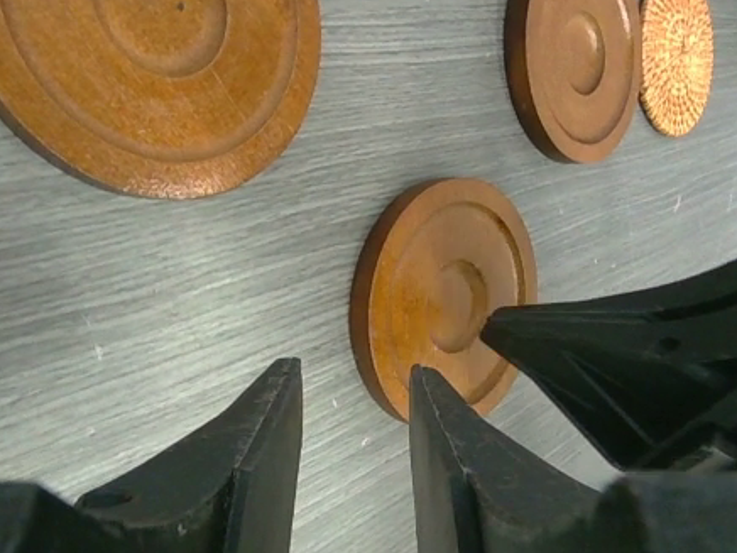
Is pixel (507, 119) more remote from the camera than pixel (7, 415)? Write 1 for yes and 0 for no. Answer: 1
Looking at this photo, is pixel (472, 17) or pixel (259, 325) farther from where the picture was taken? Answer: Pixel (472, 17).
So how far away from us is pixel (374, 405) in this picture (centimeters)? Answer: 26.9cm.
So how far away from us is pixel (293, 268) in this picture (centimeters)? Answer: 23.7cm.
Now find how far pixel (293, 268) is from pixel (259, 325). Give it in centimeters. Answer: 2.4cm.
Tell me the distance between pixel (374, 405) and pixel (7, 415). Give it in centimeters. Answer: 13.7cm.
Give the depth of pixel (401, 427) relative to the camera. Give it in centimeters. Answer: 28.1cm.
